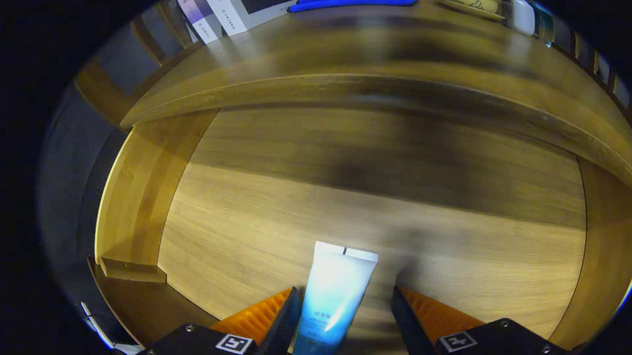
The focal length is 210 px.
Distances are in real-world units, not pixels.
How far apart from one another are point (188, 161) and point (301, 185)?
0.582 feet

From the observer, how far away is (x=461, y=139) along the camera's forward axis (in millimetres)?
163

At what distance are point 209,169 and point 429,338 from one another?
266 mm

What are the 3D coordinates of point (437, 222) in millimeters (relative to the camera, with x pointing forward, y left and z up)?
(141, -93, -38)

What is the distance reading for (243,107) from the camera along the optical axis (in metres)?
0.26

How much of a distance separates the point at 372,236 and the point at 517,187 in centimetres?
14.9

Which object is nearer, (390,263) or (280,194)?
(390,263)

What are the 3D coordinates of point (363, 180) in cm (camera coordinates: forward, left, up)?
(17.2, -3.9, -0.3)

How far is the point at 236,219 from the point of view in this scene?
0.630 ft

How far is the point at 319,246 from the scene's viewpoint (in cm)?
15.4

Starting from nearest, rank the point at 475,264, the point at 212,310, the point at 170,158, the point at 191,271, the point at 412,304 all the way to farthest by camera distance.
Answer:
the point at 412,304 < the point at 475,264 < the point at 212,310 < the point at 191,271 < the point at 170,158

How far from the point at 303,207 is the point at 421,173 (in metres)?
0.10

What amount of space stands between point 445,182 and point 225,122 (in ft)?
0.88

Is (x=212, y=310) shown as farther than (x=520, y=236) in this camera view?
Yes

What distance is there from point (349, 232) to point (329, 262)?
3.3 cm

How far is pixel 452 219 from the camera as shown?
138 millimetres

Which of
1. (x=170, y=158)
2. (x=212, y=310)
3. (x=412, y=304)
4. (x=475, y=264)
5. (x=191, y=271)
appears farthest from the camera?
(x=170, y=158)

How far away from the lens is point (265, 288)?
156mm

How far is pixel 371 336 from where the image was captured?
0.12 m

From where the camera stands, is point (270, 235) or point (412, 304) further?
point (270, 235)

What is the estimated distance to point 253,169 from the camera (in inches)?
8.26

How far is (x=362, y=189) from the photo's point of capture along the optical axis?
16.9 centimetres

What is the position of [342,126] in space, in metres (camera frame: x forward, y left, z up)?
(0.202, -0.025, 0.058)
